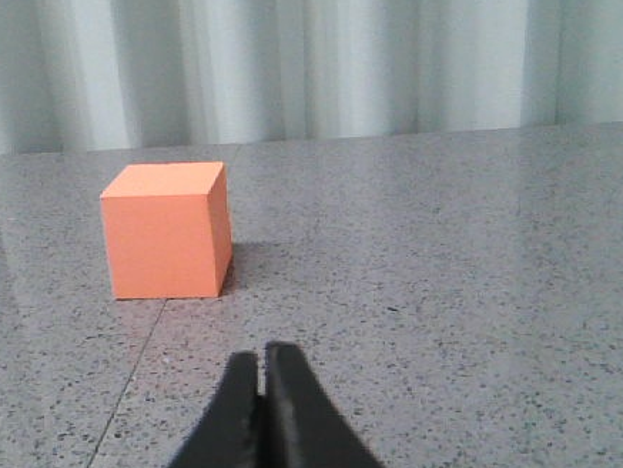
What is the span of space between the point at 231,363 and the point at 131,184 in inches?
11.78

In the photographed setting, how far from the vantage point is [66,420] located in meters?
0.29

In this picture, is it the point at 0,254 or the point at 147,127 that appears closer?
the point at 0,254

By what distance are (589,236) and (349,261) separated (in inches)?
5.78

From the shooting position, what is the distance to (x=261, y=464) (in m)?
0.09

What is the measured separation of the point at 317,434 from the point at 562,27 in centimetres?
68.1

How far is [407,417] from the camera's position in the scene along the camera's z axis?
0.28 metres

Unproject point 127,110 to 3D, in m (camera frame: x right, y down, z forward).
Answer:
(-0.185, -0.124, 0.691)

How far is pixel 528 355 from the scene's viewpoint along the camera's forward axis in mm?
323

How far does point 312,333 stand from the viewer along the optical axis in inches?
13.71

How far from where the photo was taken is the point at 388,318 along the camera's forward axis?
0.36 metres

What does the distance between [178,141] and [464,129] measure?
0.963 feet

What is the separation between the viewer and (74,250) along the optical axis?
46.5 cm

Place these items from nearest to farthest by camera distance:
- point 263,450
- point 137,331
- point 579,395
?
point 263,450
point 579,395
point 137,331

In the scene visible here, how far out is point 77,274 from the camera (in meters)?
0.43

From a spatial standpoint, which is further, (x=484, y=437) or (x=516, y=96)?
(x=516, y=96)

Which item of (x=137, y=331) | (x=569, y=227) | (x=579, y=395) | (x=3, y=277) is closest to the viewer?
(x=579, y=395)

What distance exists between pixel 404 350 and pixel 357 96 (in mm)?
402

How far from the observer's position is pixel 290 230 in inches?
18.83

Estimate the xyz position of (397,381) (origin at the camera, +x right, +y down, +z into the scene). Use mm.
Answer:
(36, 63, 308)

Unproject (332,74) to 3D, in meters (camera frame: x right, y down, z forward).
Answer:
(0.021, -0.156, 0.686)

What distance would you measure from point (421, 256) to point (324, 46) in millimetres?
321

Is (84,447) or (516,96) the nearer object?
(84,447)
